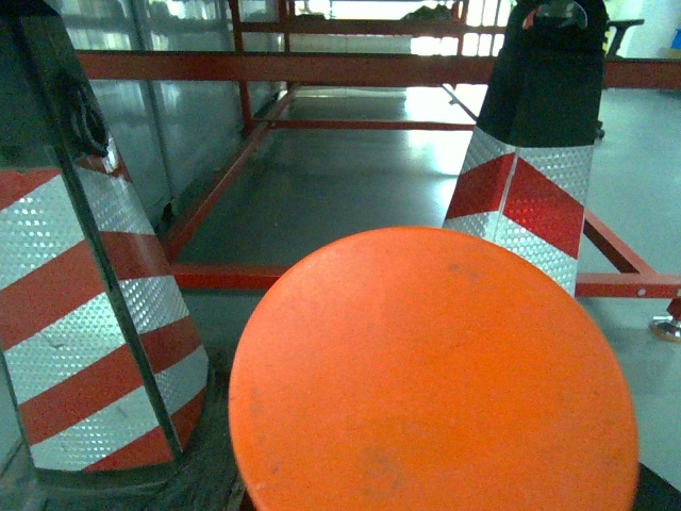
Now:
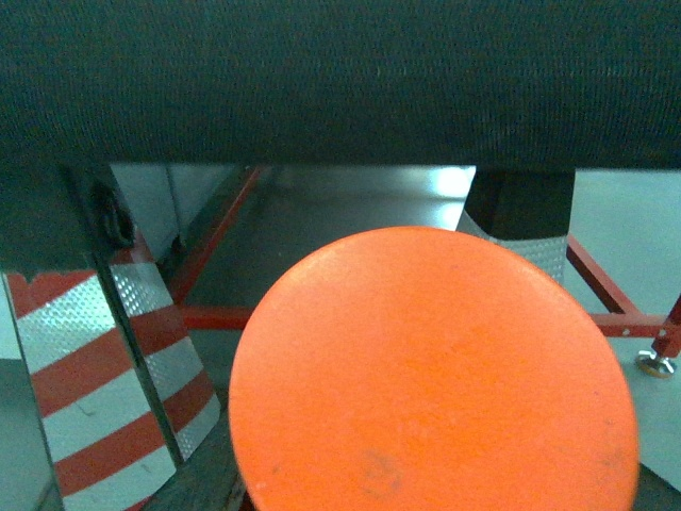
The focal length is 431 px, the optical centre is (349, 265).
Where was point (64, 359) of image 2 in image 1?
[26, 278]
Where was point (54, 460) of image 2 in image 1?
[19, 401]
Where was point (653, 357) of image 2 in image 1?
[669, 321]
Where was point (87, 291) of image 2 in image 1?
[50, 194]
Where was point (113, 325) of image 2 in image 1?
[81, 237]
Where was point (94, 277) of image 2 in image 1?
[58, 177]
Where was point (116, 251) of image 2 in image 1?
[85, 154]
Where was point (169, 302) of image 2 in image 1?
[150, 232]
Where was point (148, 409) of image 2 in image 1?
[123, 342]
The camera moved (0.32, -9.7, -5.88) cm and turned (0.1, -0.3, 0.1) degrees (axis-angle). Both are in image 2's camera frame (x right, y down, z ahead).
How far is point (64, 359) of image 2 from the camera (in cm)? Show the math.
Same point in image 1: (26, 278)
Lens distortion: small
Corrected for the turn = (26, 278) rotated by (-0.1, 0.3, -0.1) degrees = (30, 279)
Disparity in y = 279 − 359 = -80 px
Pixels from centre = 279 − 265 = 14 px
Depth = (focal length × move down − pixels from centre × move ahead) / disparity = (431 × (-9.7) − 14 × (-5.88)) / (-80) = (-4180.7 − (-82.32)) / (-80) = -4098.38 / (-80) = 51.2 cm
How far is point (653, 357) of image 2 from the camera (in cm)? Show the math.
Same point in image 1: (669, 321)
Lens distortion: small
Corrected for the turn = (669, 321) rotated by (-0.1, 0.3, -0.1) degrees = (673, 321)
Disparity in y = 321 − 357 = -36 px
Pixels from centre = 321 − 265 = 56 px
Depth = (focal length × move down − pixels from centre × move ahead) / disparity = (431 × (-9.7) − 56 × (-5.88)) / (-36) = (-4180.7 − (-329.28)) / (-36) = -3851.42 / (-36) = 107.0 cm
